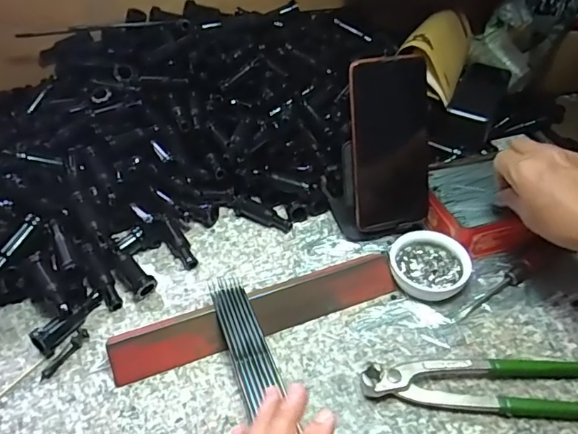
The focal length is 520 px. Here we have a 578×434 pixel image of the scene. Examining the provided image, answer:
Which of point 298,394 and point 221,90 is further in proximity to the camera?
point 221,90

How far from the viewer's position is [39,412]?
0.42 m

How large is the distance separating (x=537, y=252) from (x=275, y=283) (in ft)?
0.85

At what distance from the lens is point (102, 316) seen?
0.48 meters

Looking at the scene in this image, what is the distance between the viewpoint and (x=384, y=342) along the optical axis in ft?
1.52

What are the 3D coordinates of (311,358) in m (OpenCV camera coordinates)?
(0.019, 0.120, 0.452)

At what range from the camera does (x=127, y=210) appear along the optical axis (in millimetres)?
557

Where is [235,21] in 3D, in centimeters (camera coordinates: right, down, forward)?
(-7.2, -25.9, 68.0)

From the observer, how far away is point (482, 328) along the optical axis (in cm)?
47.4

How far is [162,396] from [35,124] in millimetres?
367

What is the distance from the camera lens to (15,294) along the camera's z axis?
48.4 cm

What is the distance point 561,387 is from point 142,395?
34.0 centimetres

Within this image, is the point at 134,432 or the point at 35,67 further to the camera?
the point at 35,67

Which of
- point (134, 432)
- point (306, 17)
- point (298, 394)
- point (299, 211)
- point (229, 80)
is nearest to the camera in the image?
point (298, 394)

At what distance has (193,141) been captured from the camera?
582 millimetres

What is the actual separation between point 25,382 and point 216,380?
0.525ft

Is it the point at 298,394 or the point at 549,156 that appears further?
the point at 549,156

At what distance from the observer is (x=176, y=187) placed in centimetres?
56.8

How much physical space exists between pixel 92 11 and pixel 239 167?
0.30 metres

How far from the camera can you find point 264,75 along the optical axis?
0.64 m

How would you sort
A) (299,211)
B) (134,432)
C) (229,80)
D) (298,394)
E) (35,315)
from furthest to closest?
(229,80)
(299,211)
(35,315)
(134,432)
(298,394)

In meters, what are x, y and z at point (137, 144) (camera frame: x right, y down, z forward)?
(-0.166, -0.080, 0.566)

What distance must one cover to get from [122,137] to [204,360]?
0.26 metres
